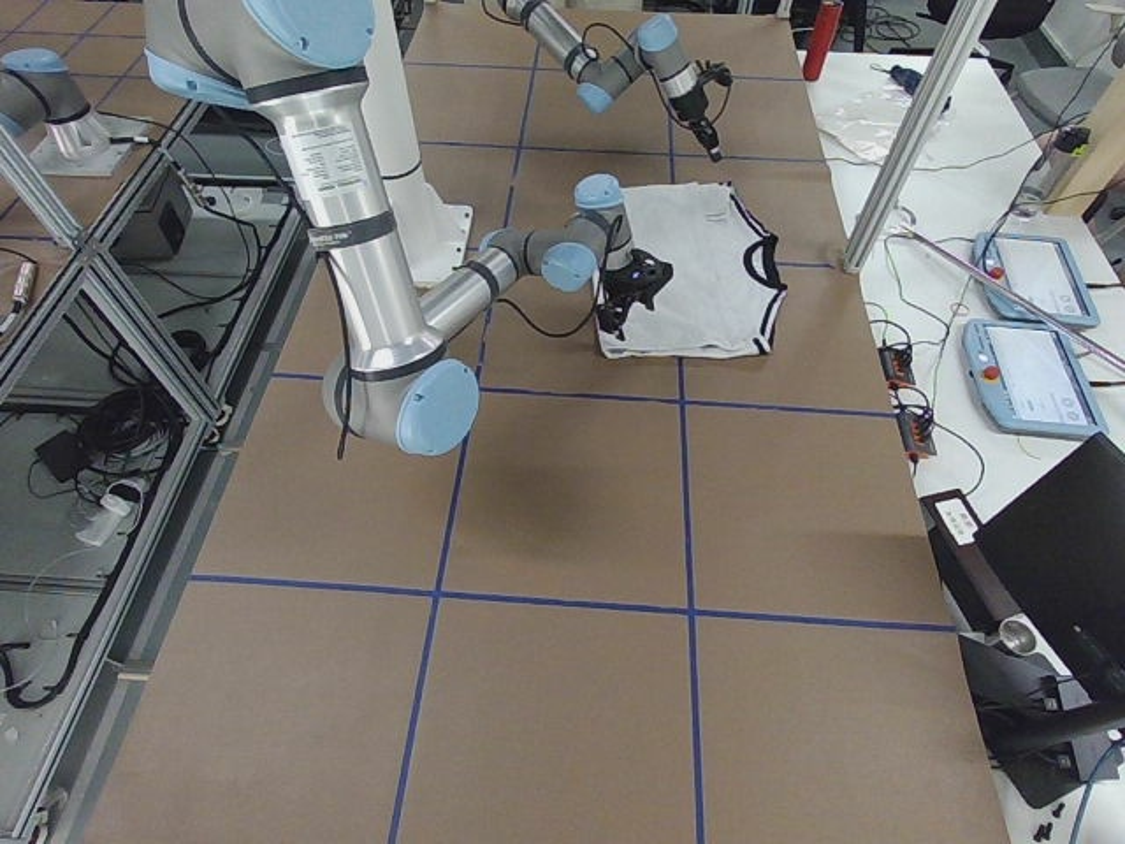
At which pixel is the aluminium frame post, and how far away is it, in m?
(965, 29), 1.014 m
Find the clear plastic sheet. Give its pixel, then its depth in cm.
(869, 118), 197.0 cm
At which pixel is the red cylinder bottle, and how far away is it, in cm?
(827, 25), 197.8 cm
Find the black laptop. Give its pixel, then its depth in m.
(1059, 549), 0.867 m
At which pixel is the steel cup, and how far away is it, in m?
(1018, 633), 1.054 m
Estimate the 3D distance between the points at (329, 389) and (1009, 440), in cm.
129.3
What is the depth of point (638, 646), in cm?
97.6
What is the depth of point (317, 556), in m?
1.058
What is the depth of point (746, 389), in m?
1.255
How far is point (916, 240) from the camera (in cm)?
164.8
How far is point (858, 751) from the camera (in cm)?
89.4
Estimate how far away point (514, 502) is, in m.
1.116
